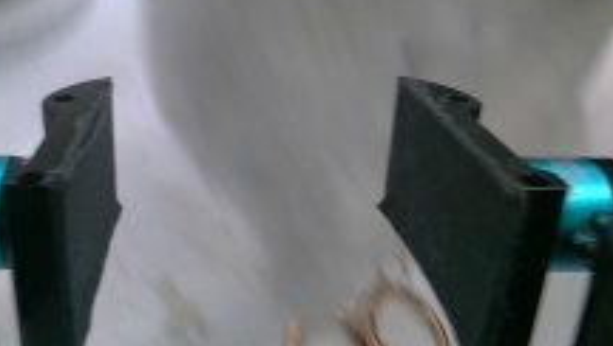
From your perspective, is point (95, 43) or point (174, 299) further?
point (95, 43)

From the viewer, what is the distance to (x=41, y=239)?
74 mm

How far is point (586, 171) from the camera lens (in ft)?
0.286

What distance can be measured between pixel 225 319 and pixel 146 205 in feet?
0.155

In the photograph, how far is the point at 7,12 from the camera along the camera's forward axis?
0.753 ft

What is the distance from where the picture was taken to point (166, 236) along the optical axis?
0.646 feet

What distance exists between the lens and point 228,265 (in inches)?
7.75

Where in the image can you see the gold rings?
(370, 341)

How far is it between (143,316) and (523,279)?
0.122 metres

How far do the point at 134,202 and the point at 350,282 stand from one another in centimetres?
7.5

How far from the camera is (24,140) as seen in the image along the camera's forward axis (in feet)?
0.672

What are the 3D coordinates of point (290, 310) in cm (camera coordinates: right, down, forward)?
(-0.6, 4.2, 19.3)

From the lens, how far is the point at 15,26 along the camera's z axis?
0.231 meters

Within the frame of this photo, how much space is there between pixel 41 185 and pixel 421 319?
0.157 metres

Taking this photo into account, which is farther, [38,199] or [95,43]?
[95,43]

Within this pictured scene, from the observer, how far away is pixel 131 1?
0.284 m

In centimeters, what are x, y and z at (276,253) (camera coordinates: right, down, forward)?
(-1.0, 2.6, 20.1)
